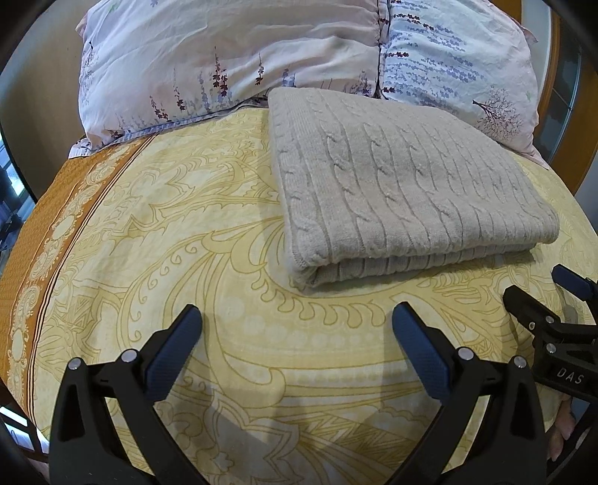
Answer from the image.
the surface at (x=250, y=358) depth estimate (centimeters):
10
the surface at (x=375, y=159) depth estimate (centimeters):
13
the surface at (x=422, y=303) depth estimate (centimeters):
11
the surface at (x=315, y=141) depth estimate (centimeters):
12
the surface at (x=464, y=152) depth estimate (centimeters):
14
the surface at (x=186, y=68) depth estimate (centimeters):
21
